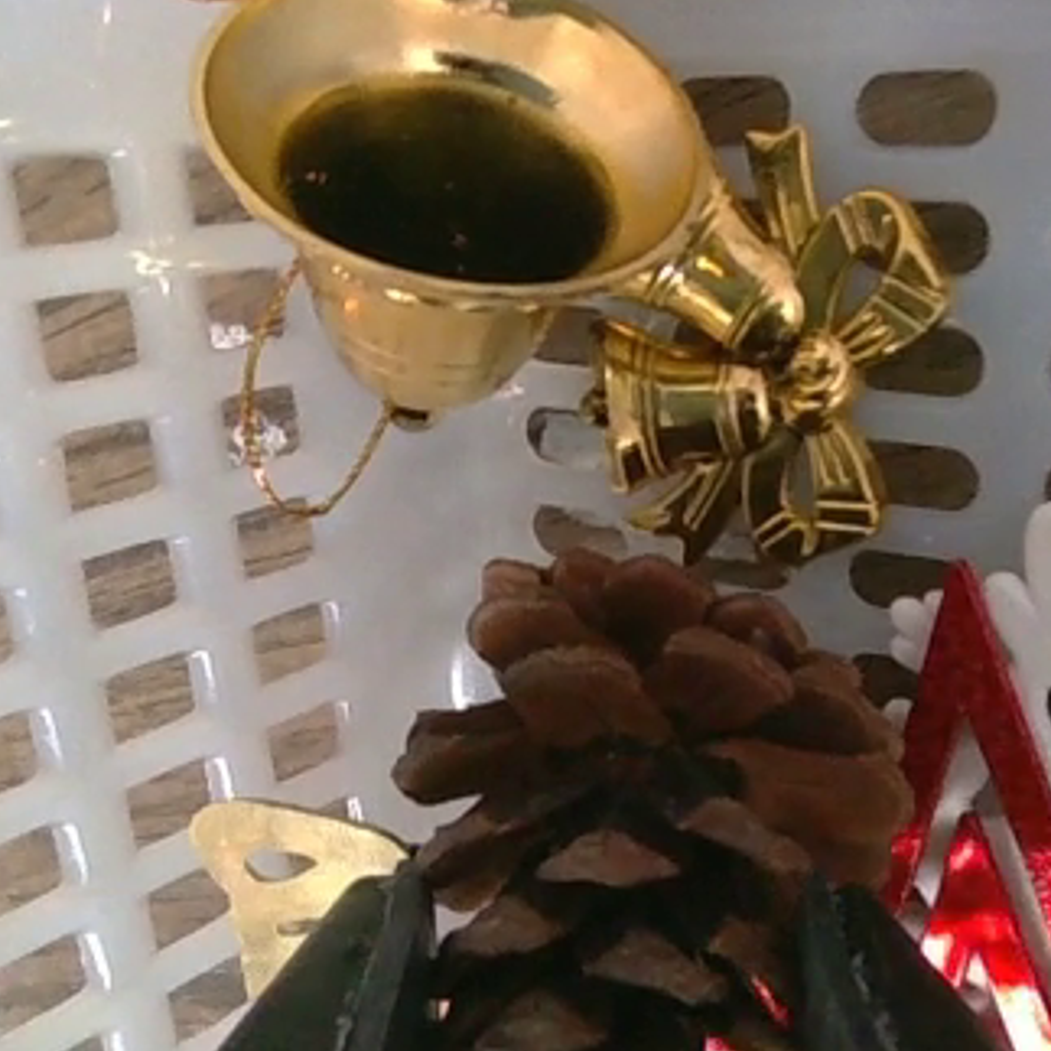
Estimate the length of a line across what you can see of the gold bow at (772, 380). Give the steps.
Physical size ≈ 3.4 cm
Edge pixels: (667, 531), (898, 200)
Size in the image = √((898 - 667)² + (531 - 200)²) = 404 px
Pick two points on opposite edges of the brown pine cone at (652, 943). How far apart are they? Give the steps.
Physical size ≈ 2.9 cm
Edge pixels: (425, 847), (791, 1002)
Size in the image = √((791 - 425)² + (1002 - 847)²) = 397 px
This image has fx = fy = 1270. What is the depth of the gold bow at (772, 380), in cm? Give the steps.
Distance = focal length · physical size / size in the image = 1270 · 3.4 / 404 = 10.7 cm
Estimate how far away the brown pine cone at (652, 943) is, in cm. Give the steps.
Distance = focal length · physical size / size in the image = 1270 · 2.9 / 397 = 9.3 cm
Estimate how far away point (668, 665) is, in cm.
9.9
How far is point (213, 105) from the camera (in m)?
0.087
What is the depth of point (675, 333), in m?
0.107
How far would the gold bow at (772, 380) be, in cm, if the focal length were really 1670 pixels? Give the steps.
Distance = focal length · physical size / size in the image = 1670 · 3.4 / 404 = 14.1 cm
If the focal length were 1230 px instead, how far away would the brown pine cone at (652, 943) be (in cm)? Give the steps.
Distance = focal length · physical size / size in the image = 1230 · 2.9 / 397 = 9.0 cm
